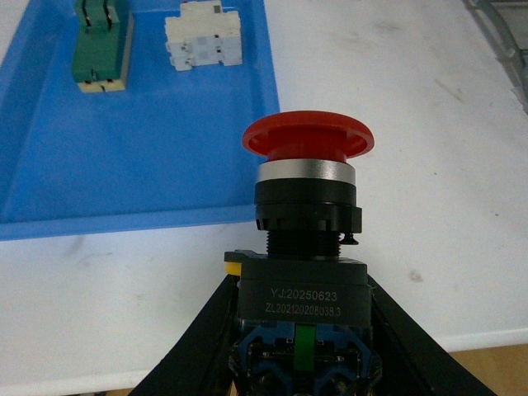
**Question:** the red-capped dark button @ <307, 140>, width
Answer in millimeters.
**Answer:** 12 mm

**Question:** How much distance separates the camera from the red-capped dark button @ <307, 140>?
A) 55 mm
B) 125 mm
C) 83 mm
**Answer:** C

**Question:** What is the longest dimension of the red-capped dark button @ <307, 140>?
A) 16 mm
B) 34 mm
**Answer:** B

